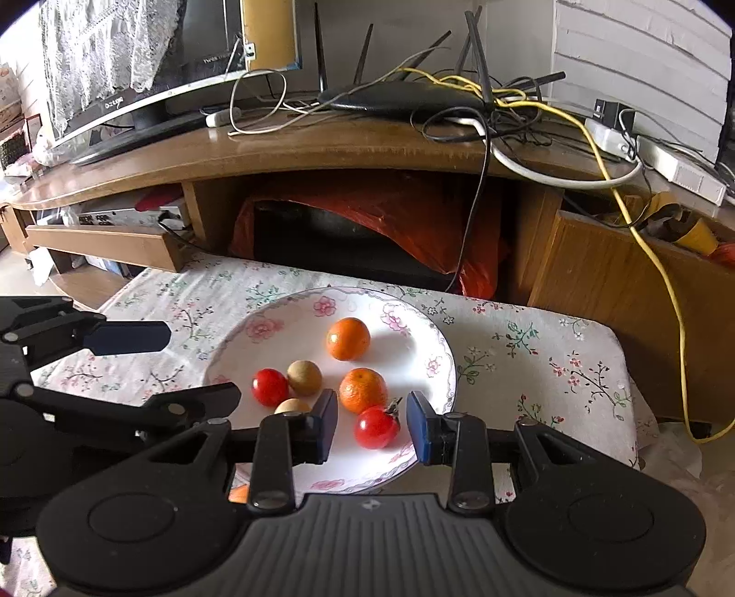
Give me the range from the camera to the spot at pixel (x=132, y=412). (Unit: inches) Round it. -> 4 in
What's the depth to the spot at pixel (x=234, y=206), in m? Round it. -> 0.42 m
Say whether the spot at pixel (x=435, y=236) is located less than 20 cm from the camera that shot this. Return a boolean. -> False
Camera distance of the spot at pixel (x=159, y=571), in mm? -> 33 mm
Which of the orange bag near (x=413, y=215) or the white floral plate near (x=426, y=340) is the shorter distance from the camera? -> The white floral plate
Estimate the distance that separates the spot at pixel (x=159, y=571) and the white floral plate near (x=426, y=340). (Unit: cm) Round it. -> 24 cm
